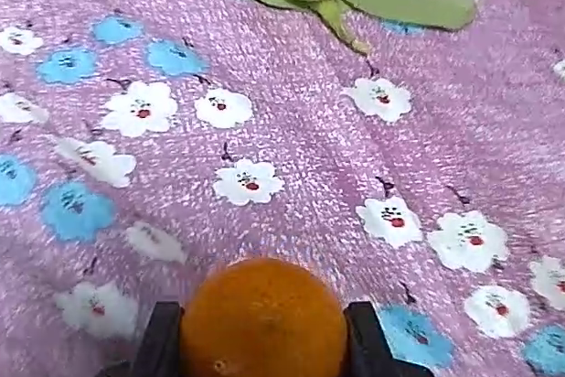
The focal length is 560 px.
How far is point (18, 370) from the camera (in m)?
0.127
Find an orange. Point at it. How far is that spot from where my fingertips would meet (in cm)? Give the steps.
Where the fingertips would meet: at (263, 317), depth ≈ 13.1 cm
Orange: at (263, 332), depth ≈ 10.1 cm
Ahead = object depth - fingertip depth = 10.1 - 13.1 = -3.0 cm
Right of the fingertips ≈ 0.0 cm
Down from the fingertips ≈ -0.5 cm
Total distance = sqrt(ahead^2 + right^2 + down^2) = sqrt((-3.0)^2 + 0.0^2 + (-0.5)^2) = 3.0 cm
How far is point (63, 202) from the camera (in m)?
0.158
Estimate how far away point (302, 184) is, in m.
0.175
